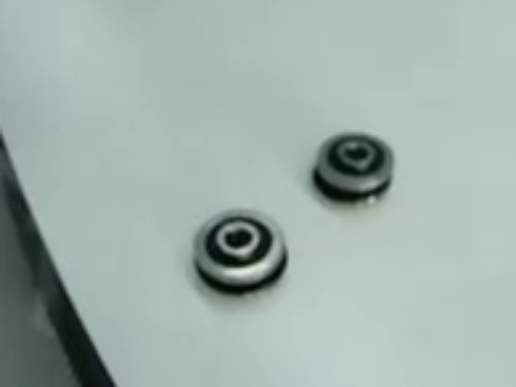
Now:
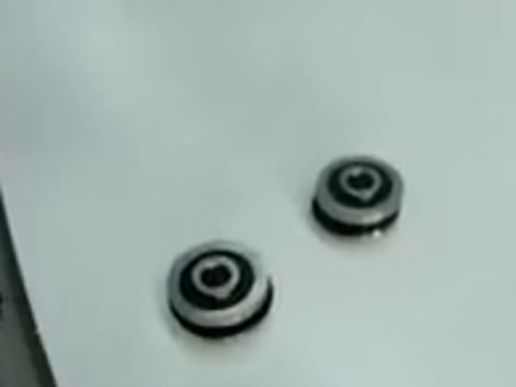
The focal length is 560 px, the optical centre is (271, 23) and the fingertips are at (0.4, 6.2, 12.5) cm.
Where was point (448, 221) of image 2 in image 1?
[439, 192]
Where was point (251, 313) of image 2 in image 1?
[270, 271]
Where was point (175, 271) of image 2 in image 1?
[201, 234]
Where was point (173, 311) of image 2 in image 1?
[199, 270]
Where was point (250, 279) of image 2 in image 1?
[268, 241]
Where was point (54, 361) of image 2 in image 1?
[89, 324]
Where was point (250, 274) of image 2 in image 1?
[268, 237]
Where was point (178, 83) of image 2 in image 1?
[174, 74]
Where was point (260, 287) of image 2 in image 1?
[277, 249]
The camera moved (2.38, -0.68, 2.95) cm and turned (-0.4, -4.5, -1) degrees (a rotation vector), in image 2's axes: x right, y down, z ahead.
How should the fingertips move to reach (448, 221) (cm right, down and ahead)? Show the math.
In image 1: (439, 192)
Lens distortion: too large to triangulate
Depth ~ 25.2 cm
Right of the camera ~ 8.6 cm
Down from the camera ~ 9.6 cm
From the fingertips = (right, down, depth) - fingertips = (8.6, 9.6, 25.2) - (0.4, 6.2, 12.5) = (8.2, 3.4, 12.7) cm
Between the fingers? no
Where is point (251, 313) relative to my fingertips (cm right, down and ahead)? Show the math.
In image 1: (270, 271)
Lens distortion: significant, but it mostly cancels in the depth
Without the rotation = (270, 271) rotated by (0.4, 4.5, 1) degrees = (310, 267)
Disparity in x = 310 - 251 = 59 px
Pixels from centre = 310 - 271 = 39 px
Depth = (focal length * move right - pixels from centre * move ahead) / disparity = (560 * 2.38 - 39 * 2.95) / 59 = (1332.8 - 115.05) / 59 = 1217.75 / 59 = 20.6 cm
Right of the camera ~ -0.8 cm
Down from the camera ~ 11.7 cm
From the fingertips = (right, down, depth) - fingertips = (-0.8, 11.7, 20.6) - (0.4, 6.2, 12.5) = (-1.2, 5.5, 8.1) cm
Between the fingers? no
